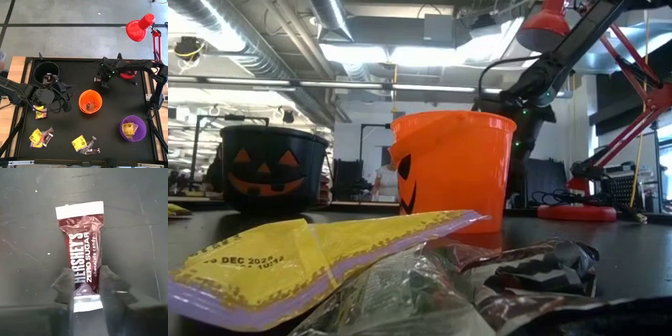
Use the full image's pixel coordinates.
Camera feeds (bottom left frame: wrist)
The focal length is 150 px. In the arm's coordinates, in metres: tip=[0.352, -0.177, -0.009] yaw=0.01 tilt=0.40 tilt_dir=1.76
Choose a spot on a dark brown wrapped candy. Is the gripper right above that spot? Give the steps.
Dark brown wrapped candy: pixel (83, 249)
Where the gripper would land: (85, 276)
Gap right in the picture ≈ -0.002 m
Gap up in the picture ≈ 0.019 m
Picture right, in the arm's axes = (cos(yaw), sin(yaw)) = (cos(0.01), sin(0.01)) = (1.000, 0.010)
Picture up, in the arm's axes = (-sin(yaw), cos(yaw)) = (-0.010, 1.000)
Move = gap right × picture right + gap up × picture up = -0.002 × (1.000, 0.010) + 0.019 × (-0.010, 1.000) = (-0.002, 0.019) m
New position = tip + move = (0.352, -0.177) + (-0.002, 0.019) = (0.350, -0.158) m
Distance to move = √((-0.002)² + 0.019²) = 0.019 m
Lined up (within 0.02 m)? 0.019 < 0.02, so yes
